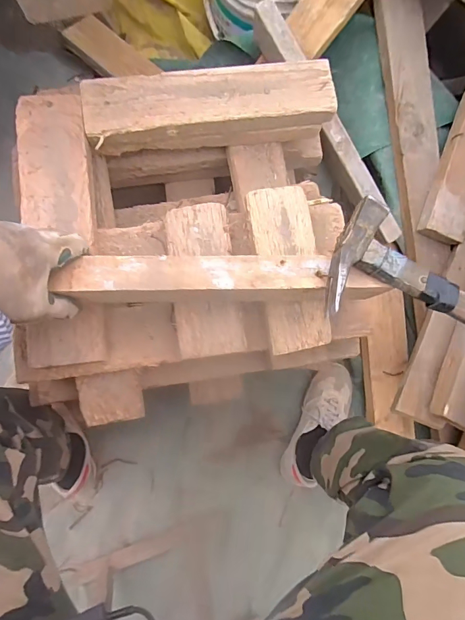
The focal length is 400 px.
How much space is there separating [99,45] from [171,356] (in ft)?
2.657

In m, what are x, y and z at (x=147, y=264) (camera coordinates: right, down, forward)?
(-0.091, -0.049, 0.429)

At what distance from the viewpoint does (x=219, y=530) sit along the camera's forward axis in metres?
0.821

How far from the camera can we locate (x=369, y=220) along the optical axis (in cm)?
43.8

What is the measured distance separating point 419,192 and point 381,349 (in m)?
0.321

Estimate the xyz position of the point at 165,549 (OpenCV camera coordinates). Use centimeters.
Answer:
(-13.4, 47.9, 80.5)

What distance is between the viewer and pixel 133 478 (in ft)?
2.718

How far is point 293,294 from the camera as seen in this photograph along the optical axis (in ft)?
1.766

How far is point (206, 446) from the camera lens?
2.773 feet

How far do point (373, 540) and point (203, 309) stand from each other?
318mm

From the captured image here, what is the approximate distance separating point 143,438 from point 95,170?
1.700 ft

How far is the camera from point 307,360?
0.604m

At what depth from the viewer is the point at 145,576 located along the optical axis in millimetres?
793

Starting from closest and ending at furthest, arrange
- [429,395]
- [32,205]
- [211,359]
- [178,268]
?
[178,268]
[32,205]
[211,359]
[429,395]

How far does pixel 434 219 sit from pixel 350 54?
15.91 inches

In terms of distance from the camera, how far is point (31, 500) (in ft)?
1.512

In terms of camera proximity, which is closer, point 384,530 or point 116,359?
point 384,530

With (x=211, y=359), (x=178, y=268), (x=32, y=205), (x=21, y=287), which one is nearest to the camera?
(x=21, y=287)

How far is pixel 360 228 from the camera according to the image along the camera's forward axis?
0.433 m

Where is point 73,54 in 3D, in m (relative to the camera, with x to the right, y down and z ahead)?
(-0.379, -0.609, 0.959)

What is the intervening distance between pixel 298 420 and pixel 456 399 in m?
0.332

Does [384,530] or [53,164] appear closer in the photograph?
[384,530]

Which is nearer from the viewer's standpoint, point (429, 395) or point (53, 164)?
point (53, 164)
